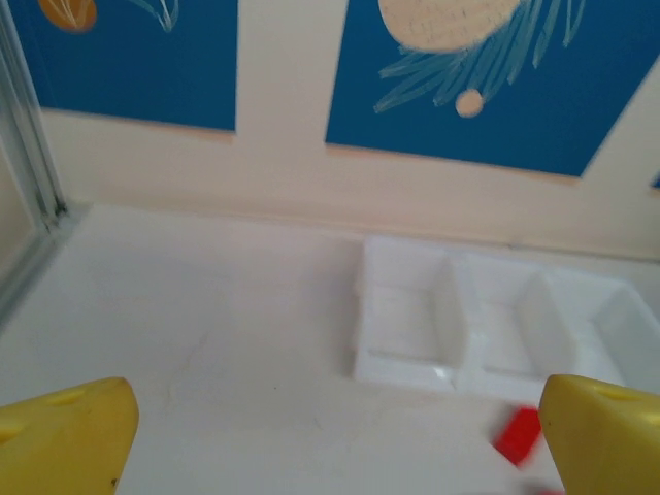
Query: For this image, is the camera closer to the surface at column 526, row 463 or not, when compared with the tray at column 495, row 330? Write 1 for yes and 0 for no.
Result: 1
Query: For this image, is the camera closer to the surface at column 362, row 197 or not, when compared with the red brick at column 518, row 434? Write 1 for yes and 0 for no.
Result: 0
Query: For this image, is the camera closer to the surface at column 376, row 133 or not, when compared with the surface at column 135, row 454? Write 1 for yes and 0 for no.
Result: 0
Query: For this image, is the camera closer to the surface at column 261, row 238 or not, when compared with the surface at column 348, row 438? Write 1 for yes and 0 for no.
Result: 0
